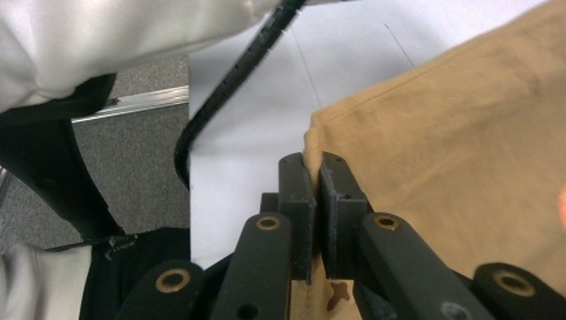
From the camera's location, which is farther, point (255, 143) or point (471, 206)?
point (255, 143)

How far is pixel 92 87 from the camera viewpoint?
0.215 metres

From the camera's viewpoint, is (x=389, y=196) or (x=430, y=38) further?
(x=430, y=38)

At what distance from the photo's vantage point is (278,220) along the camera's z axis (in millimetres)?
72

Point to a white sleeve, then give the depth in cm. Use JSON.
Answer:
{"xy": [134, 34], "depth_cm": 17.6}

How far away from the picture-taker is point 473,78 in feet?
0.676

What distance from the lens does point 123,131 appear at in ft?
3.428

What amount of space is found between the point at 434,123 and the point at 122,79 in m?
1.284

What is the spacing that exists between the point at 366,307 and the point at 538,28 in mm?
274

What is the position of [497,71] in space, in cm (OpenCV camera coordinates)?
(15.6, -6.4, 20.9)

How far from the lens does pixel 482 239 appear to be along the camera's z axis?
0.535 ft

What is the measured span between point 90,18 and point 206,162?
4.33 inches

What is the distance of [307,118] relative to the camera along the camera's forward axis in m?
0.229

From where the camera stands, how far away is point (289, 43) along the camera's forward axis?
0.278 meters

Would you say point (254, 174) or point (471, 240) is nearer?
point (471, 240)

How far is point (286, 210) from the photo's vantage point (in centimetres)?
7.8

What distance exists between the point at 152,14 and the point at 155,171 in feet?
2.851

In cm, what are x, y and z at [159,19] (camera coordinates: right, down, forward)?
(-7.4, -8.5, 17.4)

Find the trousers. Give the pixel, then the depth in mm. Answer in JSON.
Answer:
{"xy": [467, 134], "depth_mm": 194}
